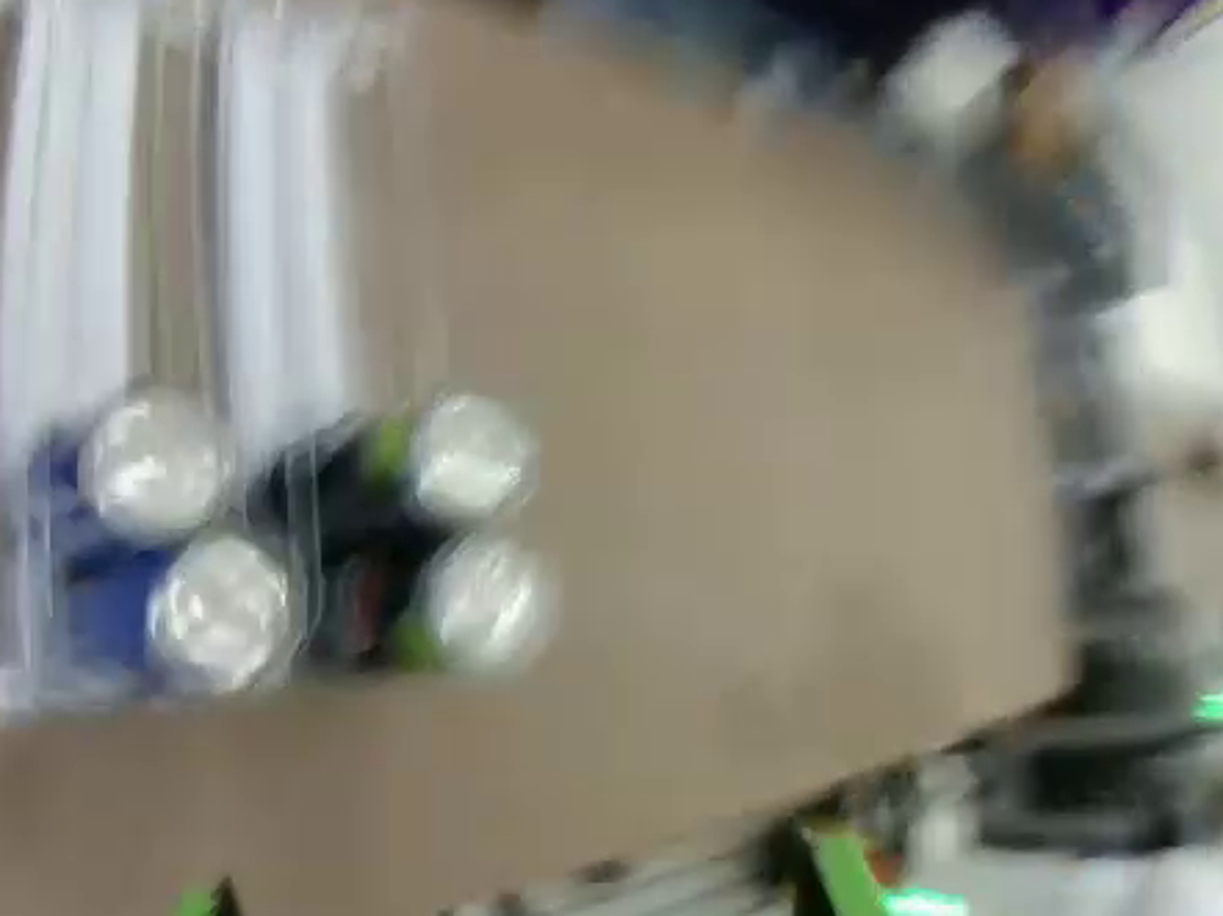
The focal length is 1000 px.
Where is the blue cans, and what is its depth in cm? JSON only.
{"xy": [189, 552], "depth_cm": 30.5}
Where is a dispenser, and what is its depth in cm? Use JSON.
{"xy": [120, 161], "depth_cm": 43.6}
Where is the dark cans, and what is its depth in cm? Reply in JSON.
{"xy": [474, 458], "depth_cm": 37.2}
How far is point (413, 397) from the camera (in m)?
0.54
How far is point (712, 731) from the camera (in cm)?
66.4
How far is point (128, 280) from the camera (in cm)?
43.8
